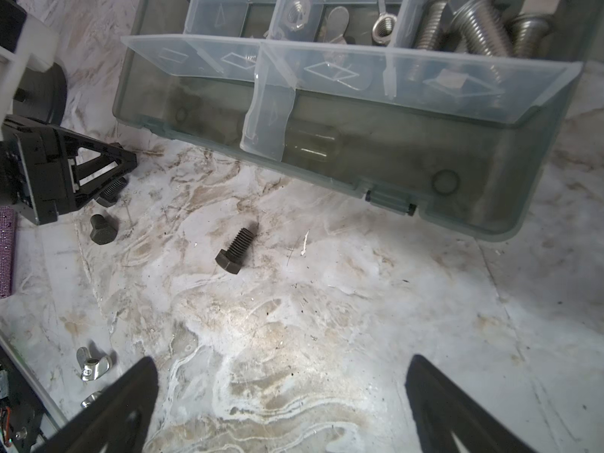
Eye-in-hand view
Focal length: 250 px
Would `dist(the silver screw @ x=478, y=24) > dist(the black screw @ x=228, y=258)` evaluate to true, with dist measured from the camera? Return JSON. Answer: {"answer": "no"}
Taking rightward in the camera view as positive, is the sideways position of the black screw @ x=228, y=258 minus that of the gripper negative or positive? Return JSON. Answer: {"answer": "negative"}
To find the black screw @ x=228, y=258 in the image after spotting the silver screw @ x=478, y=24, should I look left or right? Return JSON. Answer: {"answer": "left"}
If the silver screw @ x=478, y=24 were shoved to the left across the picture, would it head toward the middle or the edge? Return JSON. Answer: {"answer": "the middle"}
